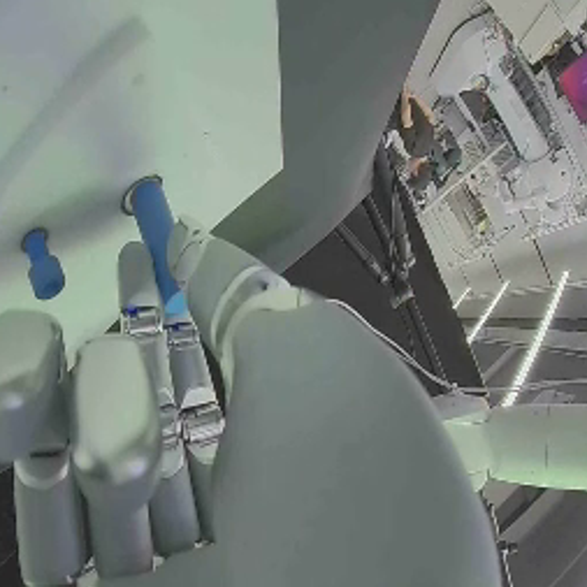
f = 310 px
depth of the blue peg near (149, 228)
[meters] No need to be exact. about 0.12 m
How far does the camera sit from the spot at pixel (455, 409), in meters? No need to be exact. about 0.40 m
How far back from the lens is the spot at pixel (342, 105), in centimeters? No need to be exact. about 23 cm
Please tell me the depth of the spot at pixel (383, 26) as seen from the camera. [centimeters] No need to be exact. about 17 cm
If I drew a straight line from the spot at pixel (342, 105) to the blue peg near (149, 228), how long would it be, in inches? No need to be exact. about 7 in
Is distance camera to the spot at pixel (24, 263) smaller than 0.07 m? nope
